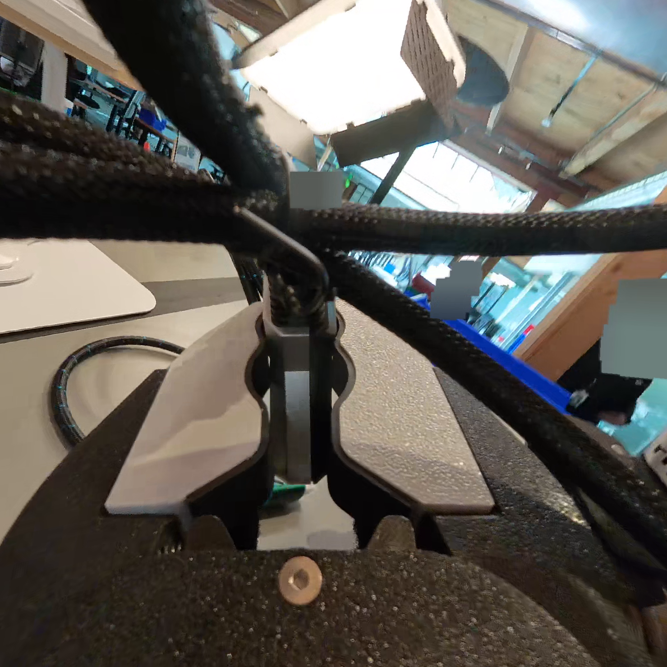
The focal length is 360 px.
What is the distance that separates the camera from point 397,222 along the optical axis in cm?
6.7

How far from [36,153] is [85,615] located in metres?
0.06

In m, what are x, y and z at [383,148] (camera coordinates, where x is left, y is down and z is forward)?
(-0.085, -0.334, 0.669)

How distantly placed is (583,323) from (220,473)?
1.93 metres

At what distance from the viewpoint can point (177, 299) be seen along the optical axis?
345 millimetres

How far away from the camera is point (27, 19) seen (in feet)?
0.69

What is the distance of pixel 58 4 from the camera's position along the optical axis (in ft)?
0.69

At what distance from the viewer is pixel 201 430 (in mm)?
74

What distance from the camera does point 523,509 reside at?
0.215 ft

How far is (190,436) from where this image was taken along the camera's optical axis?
73 millimetres

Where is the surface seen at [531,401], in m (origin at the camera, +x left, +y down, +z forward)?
(-0.037, 0.013, 0.073)

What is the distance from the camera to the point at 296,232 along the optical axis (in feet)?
0.23

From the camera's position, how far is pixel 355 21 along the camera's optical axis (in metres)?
0.44

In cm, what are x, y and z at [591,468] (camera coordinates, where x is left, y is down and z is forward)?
(-4.5, 2.4, 6.9)

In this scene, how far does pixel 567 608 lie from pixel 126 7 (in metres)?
0.09

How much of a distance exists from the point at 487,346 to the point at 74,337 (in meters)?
0.59

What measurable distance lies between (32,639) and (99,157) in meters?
0.07
